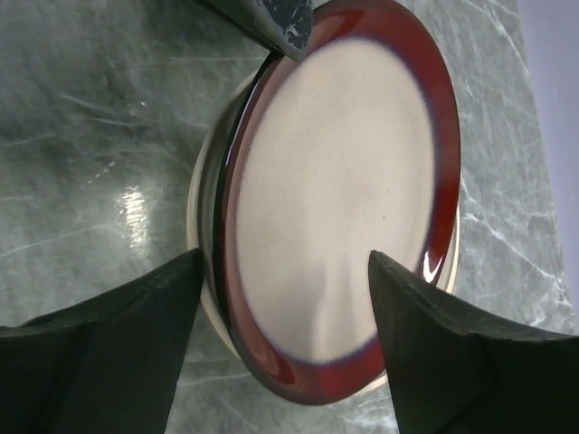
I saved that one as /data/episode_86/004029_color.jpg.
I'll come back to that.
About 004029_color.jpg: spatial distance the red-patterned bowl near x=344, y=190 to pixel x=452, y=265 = 12.3 centimetres
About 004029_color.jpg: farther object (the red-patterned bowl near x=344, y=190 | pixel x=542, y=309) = pixel x=542, y=309
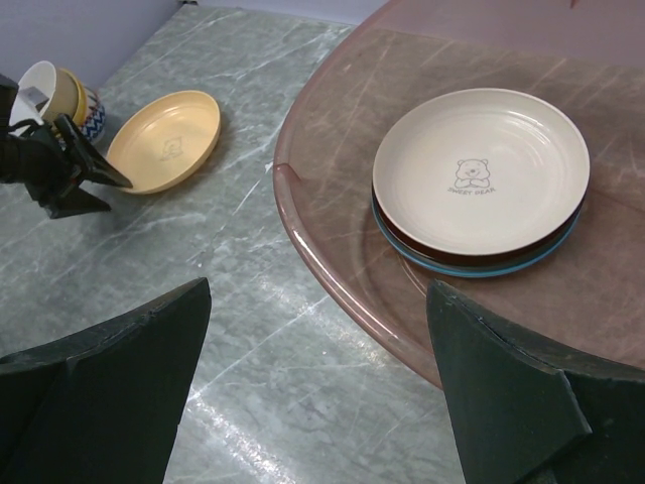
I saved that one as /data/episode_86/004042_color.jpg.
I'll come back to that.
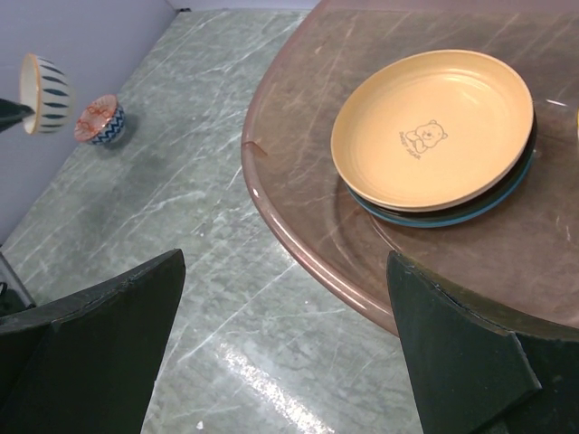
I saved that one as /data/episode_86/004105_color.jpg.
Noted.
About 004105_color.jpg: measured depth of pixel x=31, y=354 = 6.5 centimetres
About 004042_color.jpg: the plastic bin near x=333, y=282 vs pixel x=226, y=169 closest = the plastic bin near x=333, y=282
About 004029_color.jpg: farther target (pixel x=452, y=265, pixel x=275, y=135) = pixel x=452, y=265
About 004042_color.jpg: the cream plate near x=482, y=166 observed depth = 40.0 centimetres
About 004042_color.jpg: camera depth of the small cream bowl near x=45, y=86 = 60.0 centimetres
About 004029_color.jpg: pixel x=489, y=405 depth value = 6.1 centimetres
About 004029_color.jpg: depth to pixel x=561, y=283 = 39.3 centimetres
